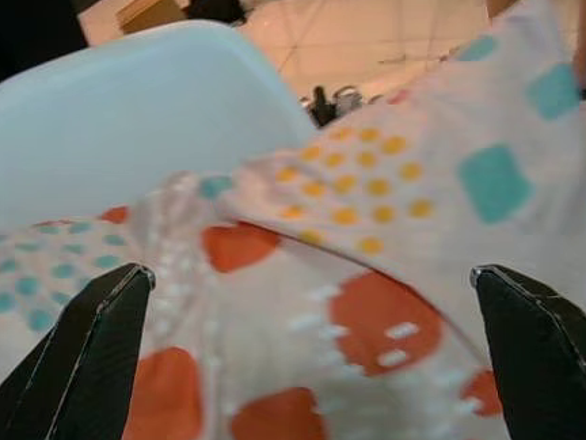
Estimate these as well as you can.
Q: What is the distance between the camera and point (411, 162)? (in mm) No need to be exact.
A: 375 mm
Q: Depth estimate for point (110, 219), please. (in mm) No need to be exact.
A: 401 mm
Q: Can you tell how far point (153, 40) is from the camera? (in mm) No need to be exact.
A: 463 mm
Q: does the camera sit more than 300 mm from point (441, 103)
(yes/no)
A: Yes
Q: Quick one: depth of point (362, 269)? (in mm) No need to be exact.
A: 351 mm
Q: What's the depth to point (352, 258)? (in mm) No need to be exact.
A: 352 mm
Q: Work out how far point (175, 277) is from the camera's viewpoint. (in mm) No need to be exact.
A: 357 mm
